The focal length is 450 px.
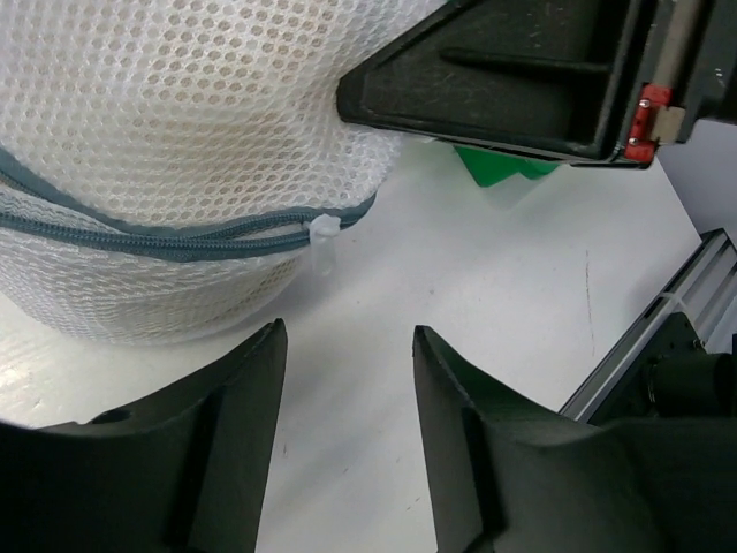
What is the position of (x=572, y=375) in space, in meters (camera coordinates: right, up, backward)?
(0.172, -0.080, -0.375)

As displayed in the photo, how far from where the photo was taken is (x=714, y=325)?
0.502 metres

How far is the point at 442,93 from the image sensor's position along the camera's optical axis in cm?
13.7

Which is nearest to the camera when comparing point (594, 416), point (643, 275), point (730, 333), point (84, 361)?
point (84, 361)

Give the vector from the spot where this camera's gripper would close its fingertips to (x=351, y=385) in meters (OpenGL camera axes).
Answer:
(-0.003, -0.047, -0.128)

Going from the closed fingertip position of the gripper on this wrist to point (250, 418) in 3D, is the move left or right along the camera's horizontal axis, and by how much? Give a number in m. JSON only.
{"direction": "left", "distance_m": 0.021}

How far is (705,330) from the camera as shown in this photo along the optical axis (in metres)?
0.489

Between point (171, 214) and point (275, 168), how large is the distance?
0.033 m

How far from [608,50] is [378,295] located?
20.3 cm

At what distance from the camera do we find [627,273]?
0.447m

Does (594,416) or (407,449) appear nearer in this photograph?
(407,449)

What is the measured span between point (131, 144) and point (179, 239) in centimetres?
2.8

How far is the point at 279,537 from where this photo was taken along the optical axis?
0.779ft

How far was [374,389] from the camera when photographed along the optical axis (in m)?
0.285

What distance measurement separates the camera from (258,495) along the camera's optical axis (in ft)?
0.372

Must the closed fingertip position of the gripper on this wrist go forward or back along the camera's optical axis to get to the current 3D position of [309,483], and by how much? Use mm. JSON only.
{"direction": "forward", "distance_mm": 102}

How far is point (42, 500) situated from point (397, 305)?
0.884 ft

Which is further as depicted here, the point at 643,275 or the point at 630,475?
the point at 643,275

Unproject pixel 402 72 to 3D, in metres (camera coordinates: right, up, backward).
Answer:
(0.011, 0.063, -0.136)

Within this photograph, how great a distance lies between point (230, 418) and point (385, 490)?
0.211 meters

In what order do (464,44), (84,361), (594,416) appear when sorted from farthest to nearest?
(594,416), (84,361), (464,44)

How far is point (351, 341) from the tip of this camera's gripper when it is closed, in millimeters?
137

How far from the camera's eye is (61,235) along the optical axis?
118mm

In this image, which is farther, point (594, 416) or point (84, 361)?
point (594, 416)

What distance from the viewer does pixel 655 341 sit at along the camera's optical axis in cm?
42.4

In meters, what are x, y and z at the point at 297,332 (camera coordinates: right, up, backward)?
(-0.041, -0.032, -0.270)
